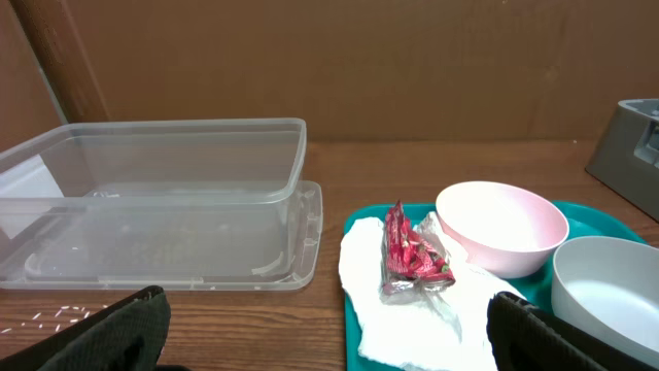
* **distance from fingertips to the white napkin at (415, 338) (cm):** 18.7
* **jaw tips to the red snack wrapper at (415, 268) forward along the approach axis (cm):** 16.6
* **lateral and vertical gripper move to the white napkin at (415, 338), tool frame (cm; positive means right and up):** [6.4, -14.1]
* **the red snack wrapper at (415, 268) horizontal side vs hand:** right
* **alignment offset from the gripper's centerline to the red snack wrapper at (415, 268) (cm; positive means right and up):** [7.6, -12.5]
